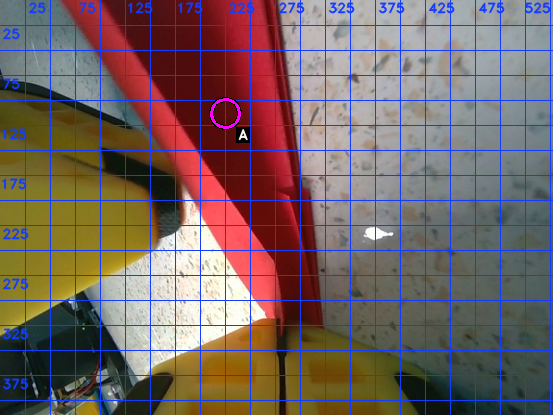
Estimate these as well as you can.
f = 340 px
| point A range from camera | 8 centimeters. |
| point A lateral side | Left. |
